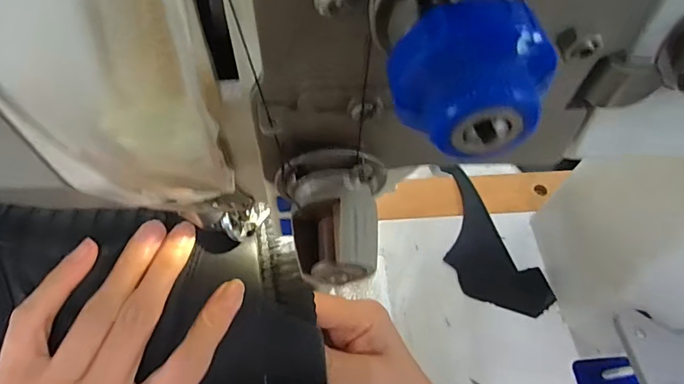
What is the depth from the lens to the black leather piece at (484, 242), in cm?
44.6
